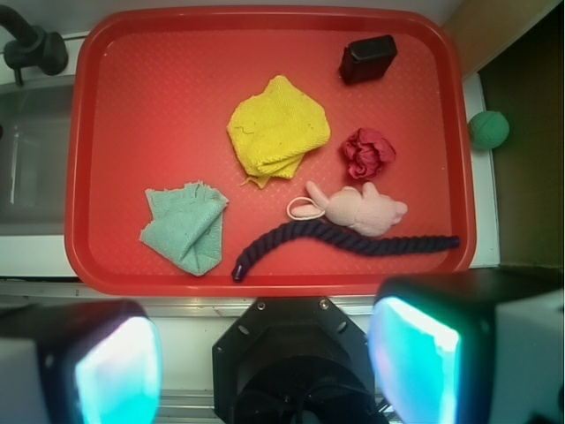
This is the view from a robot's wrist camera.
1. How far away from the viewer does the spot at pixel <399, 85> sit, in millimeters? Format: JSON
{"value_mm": 313}
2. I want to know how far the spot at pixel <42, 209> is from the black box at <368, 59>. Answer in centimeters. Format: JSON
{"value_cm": 37.8}
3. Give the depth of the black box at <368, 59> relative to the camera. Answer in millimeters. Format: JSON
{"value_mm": 272}
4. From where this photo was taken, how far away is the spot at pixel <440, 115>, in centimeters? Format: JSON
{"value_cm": 31.1}
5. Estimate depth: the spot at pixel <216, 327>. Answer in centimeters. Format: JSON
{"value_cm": 29.5}
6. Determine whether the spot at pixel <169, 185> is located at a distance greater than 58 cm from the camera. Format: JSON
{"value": false}
